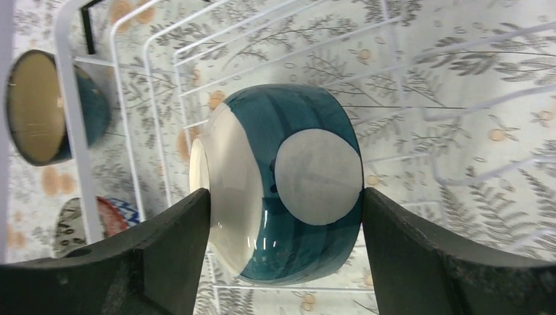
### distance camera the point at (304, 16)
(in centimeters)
25.8 centimeters

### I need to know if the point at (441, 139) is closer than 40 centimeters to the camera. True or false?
True

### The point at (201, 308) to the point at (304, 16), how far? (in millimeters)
306 millimeters

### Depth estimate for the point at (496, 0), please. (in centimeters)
19.5 centimeters

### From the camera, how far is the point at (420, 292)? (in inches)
3.2 inches

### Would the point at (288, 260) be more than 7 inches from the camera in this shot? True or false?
False

